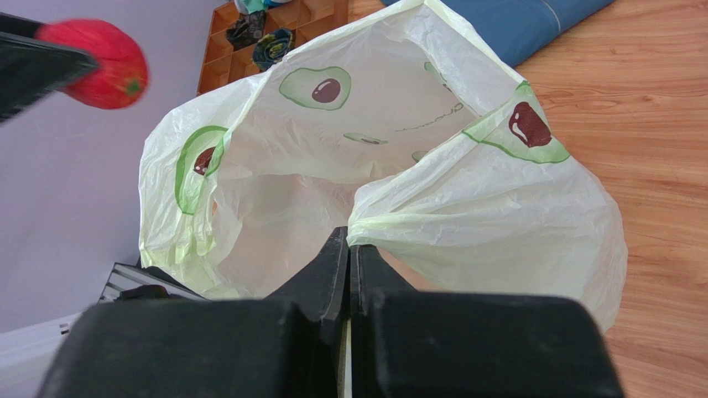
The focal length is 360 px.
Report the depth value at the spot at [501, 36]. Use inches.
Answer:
20.0 in
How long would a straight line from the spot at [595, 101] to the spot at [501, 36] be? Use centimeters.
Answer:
15.5 cm
